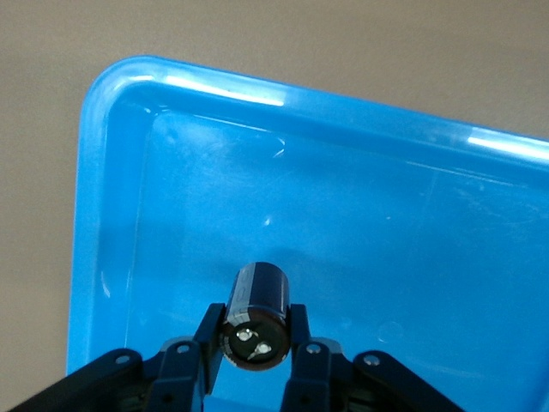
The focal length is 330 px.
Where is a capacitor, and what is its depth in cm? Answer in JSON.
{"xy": [256, 312], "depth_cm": 13.2}
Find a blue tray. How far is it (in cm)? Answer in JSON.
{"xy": [112, 129], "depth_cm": 16.9}
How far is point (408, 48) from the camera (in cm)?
17.7
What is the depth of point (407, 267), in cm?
20.5
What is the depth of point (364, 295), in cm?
21.1
